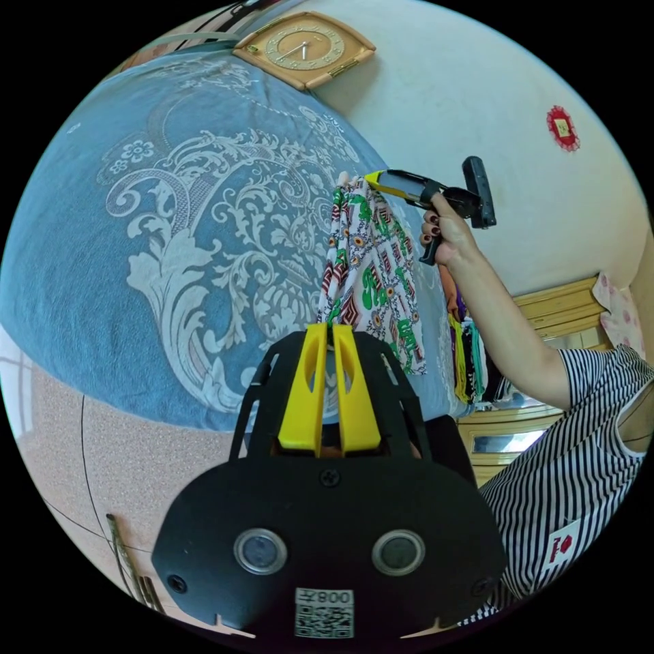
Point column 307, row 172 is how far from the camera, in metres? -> approximately 0.315 metres
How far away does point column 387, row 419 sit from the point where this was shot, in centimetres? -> approximately 6.7 centimetres
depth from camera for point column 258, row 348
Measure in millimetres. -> approximately 183 millimetres
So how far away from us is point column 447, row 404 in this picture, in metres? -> approximately 0.681 metres
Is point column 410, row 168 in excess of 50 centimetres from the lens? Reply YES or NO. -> YES
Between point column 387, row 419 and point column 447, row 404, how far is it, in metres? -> approximately 0.839 metres
